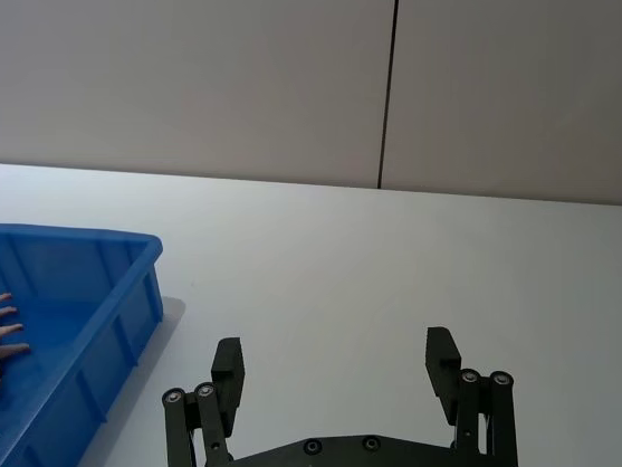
**Question:** Estimate the distance from the camera to the point at (x=456, y=163). Use a full sentence.
**Answer:** The point at (x=456, y=163) is at a depth of 54 cm.

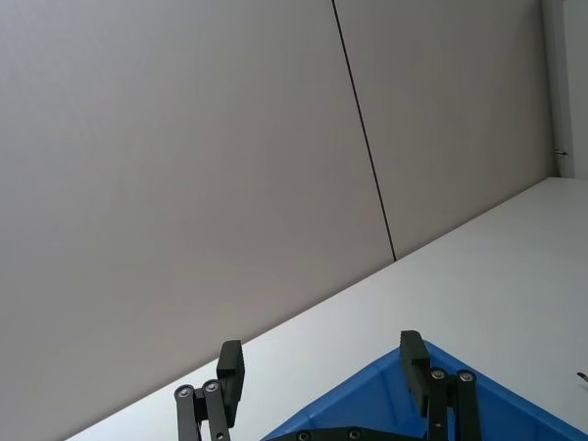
**Question:** Estimate the distance from the camera to the point at (x=491, y=299). Use a full sentence.
**Answer:** The point at (x=491, y=299) is at a depth of 49 cm.

